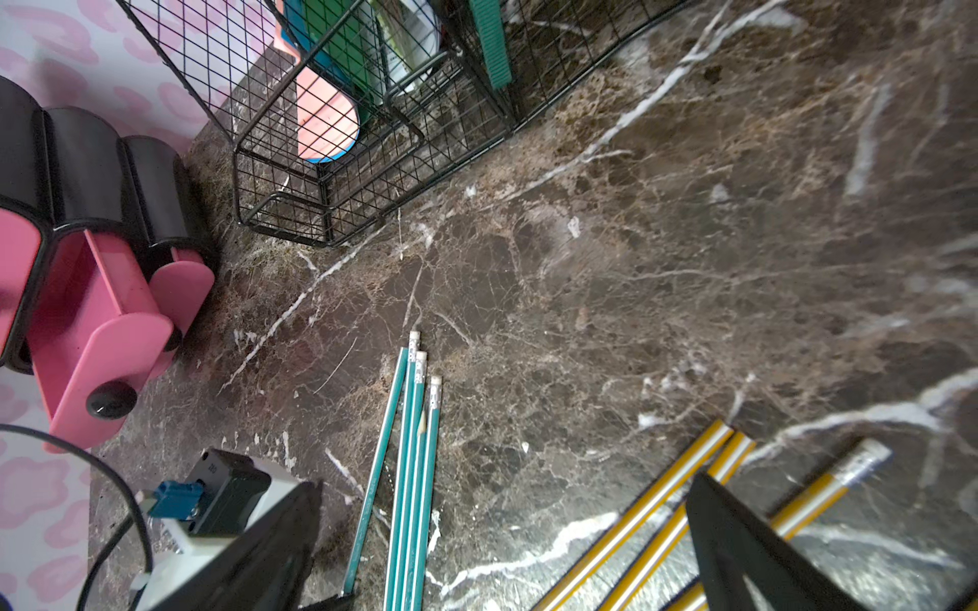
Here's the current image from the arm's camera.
> Based on this wrist cam shot, is the yellow pencils located at <648, 503> left of where the TCP is now?
[A] No
[B] Yes
[A] No
> Is the drawer located at <99, 328> less than 30 inches from the gripper's fingertips?
[A] Yes
[B] No
[A] Yes
> How much farther forward along the approach axis is the yellow pencils located at <648, 503> than the fingertips?
[A] 3.0 inches
[B] 1.8 inches
[C] 4.9 inches
[B] 1.8 inches
